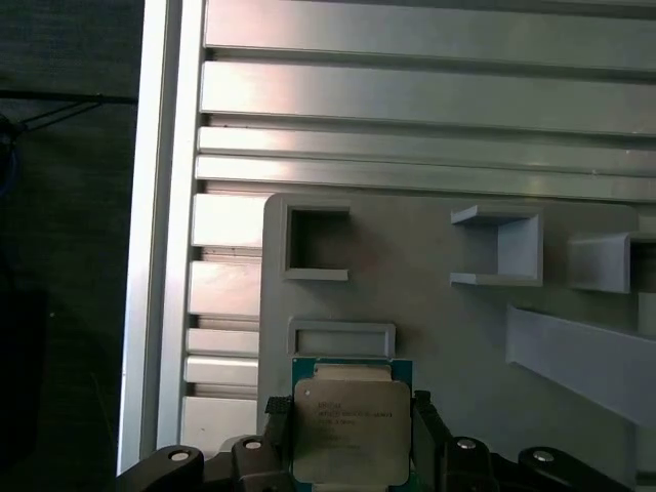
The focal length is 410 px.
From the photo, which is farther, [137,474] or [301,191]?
[301,191]

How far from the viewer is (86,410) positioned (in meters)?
1.092

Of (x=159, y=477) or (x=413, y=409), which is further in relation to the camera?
(x=413, y=409)

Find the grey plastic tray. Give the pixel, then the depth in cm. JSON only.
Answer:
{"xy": [442, 338], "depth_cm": 23.3}

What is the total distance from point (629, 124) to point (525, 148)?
0.213 feet

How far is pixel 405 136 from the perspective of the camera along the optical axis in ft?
0.799

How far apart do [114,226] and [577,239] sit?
1.146 metres

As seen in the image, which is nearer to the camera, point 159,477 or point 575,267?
point 159,477

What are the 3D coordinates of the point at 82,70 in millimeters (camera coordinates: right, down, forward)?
(-679, -503, 1122)

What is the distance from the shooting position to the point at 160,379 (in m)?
0.240

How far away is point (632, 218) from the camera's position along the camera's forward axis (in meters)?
0.237

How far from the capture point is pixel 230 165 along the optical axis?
0.798 ft

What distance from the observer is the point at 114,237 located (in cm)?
111.3

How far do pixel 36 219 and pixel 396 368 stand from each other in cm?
127.2

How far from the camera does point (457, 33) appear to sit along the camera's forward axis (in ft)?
0.800

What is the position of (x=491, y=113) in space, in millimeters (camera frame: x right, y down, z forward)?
(99, -82, 243)

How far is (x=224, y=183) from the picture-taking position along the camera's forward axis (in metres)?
0.245

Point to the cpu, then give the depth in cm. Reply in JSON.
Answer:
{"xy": [351, 434], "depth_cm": 14.7}

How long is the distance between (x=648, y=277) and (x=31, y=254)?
1334 mm
